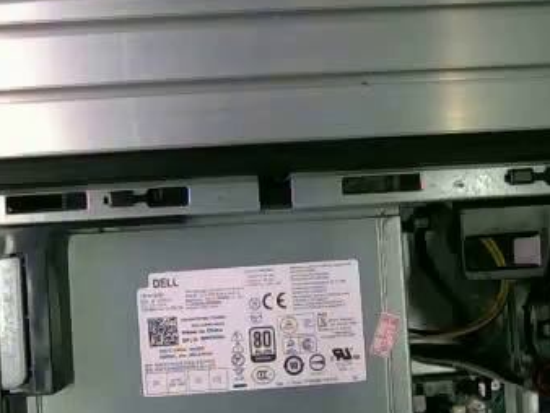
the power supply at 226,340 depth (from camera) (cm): 22.0
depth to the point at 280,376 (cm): 22.1
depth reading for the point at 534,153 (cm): 22.3
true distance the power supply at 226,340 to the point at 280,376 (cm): 2.2
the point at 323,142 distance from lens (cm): 21.9
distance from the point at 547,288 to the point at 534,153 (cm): 13.1
